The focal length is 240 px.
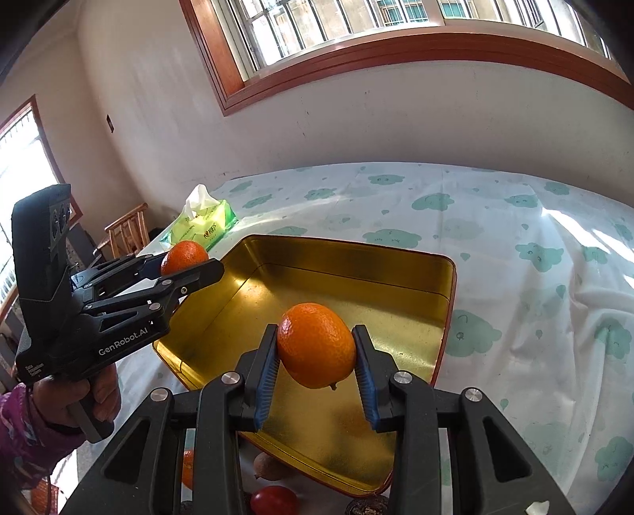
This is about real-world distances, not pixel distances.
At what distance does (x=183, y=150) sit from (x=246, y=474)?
4.558 ft

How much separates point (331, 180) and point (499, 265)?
1.164 ft

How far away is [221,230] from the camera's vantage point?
16.34 inches

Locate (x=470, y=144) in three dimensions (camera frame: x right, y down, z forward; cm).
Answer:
(34.7, -28.1, 41.4)

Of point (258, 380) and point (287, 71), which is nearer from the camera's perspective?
point (258, 380)

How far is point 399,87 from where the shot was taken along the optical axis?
41.7 centimetres

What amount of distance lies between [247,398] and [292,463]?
0.065m

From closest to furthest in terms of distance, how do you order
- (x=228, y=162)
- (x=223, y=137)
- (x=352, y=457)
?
(x=352, y=457) → (x=223, y=137) → (x=228, y=162)

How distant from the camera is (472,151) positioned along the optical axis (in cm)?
42.2

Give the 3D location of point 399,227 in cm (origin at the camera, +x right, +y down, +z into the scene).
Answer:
(10.7, -5.4, 29.7)

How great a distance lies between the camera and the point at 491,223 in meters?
0.250

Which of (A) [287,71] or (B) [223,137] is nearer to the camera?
(A) [287,71]

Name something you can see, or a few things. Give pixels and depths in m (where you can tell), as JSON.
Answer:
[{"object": "tray", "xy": [357, 258], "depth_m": 0.230}, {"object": "red fruit", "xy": [274, 501]}, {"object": "brighter orange", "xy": [316, 345], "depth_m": 0.097}]

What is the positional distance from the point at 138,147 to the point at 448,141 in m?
2.045

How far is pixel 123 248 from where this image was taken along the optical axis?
115.0 cm

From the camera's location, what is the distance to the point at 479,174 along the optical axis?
1.122 ft

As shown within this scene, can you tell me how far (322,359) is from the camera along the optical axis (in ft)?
0.312

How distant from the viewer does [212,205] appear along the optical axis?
400mm
